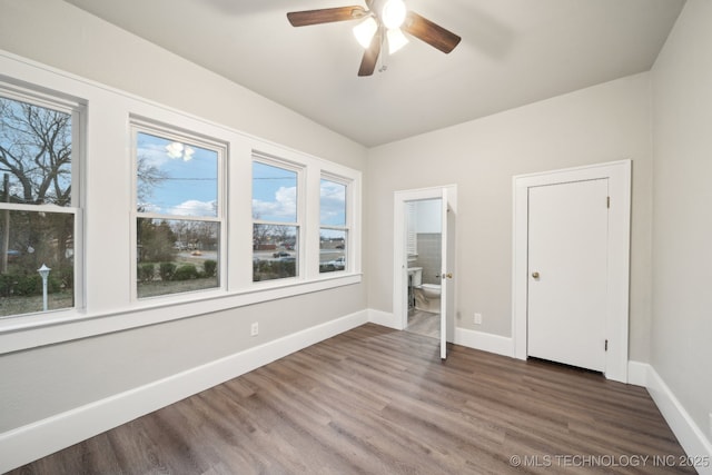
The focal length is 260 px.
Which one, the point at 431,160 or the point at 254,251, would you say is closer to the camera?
the point at 254,251

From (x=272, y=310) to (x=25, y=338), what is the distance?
5.31ft

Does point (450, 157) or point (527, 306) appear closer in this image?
point (527, 306)

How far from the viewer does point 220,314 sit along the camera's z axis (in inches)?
91.7

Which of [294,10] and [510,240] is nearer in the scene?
[294,10]

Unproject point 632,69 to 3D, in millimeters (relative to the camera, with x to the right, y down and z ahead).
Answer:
(2338, -1421, 2189)

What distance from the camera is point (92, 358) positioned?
1.69 metres

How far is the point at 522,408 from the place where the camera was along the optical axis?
1.96m

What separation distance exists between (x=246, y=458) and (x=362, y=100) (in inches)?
120

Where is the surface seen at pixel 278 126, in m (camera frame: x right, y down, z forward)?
(-0.84, -1.20, 2.80)

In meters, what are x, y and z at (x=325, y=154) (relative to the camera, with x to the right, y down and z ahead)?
(-0.40, -1.08, 3.36)

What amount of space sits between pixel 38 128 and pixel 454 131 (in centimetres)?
366

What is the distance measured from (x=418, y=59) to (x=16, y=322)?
10.5 ft

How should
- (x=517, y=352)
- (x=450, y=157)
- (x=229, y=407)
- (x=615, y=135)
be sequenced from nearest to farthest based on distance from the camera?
1. (x=229, y=407)
2. (x=615, y=135)
3. (x=517, y=352)
4. (x=450, y=157)

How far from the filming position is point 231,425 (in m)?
1.79

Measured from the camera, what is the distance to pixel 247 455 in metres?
1.54

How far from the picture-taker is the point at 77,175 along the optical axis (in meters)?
1.73

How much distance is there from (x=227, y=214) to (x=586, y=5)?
2.99m

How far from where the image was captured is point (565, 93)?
2557mm

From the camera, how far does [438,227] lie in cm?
541

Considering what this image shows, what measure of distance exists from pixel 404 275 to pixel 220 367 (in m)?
2.44

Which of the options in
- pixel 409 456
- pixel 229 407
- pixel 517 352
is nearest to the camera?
pixel 409 456

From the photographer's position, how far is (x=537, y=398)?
2090 millimetres
